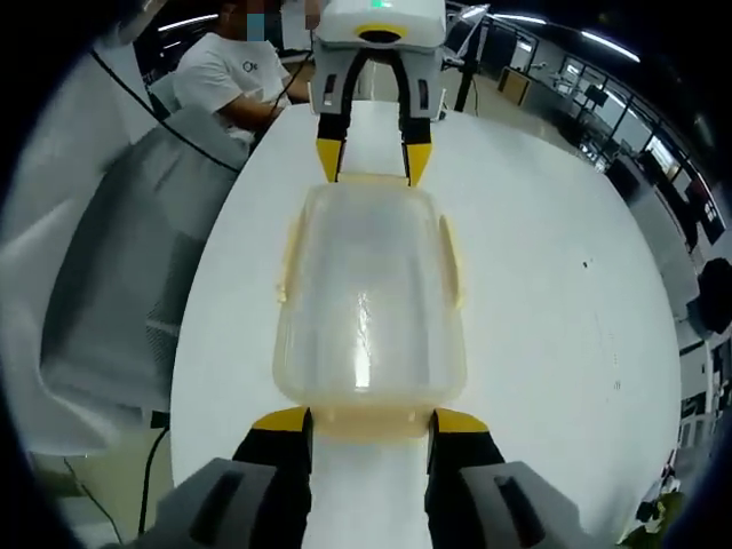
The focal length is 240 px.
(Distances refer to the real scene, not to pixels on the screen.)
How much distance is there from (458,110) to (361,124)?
57.3cm

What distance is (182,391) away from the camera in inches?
7.40

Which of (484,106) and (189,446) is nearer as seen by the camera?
(189,446)

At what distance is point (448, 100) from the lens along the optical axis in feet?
6.546

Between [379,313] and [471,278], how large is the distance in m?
0.143

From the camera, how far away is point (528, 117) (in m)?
2.477

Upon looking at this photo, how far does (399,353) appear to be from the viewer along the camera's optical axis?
16.5 cm

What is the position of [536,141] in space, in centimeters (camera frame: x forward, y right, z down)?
(48.4, 51.3, -45.2)

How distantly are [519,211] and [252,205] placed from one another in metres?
0.414

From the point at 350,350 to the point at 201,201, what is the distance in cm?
33.7

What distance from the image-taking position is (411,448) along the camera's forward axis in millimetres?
181

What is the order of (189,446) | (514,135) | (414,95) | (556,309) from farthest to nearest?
(514,135)
(556,309)
(189,446)
(414,95)

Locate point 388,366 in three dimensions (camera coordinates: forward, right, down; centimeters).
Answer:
(16.1, 1.5, 5.2)

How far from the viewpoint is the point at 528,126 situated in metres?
2.228

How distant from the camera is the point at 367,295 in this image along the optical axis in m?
0.184

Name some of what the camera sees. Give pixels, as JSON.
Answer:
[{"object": "black cable", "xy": [140, 101]}, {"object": "person", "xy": [235, 71]}, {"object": "grey chair", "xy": [132, 252]}]

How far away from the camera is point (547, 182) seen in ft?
1.240
